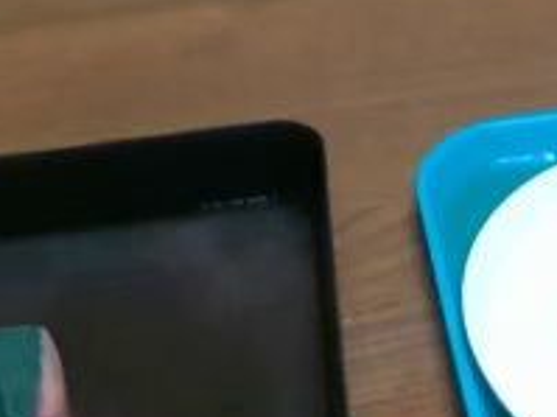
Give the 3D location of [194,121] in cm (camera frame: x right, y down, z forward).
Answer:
(-4.4, -4.7, 48.8)

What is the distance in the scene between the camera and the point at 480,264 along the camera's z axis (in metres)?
0.33

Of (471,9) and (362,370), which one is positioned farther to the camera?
(471,9)

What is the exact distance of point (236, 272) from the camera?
376mm

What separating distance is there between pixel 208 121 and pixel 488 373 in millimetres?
242

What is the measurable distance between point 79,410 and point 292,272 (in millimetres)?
96

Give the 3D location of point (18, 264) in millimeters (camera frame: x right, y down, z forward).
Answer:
(-112, 23, 404)

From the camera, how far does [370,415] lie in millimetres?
311

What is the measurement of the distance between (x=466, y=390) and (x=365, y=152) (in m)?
0.17

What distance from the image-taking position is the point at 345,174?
426mm

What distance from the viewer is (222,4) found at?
0.61 meters

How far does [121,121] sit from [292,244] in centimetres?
16.0

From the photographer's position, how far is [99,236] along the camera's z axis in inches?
16.12

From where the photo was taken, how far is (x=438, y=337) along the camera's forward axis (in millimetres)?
334

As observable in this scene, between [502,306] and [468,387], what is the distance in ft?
0.13

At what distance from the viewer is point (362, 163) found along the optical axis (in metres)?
0.43

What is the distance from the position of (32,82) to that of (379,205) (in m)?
0.26

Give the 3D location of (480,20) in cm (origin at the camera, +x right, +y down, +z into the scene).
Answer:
(12.2, -11.3, 53.5)

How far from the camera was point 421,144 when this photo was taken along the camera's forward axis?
1.437ft
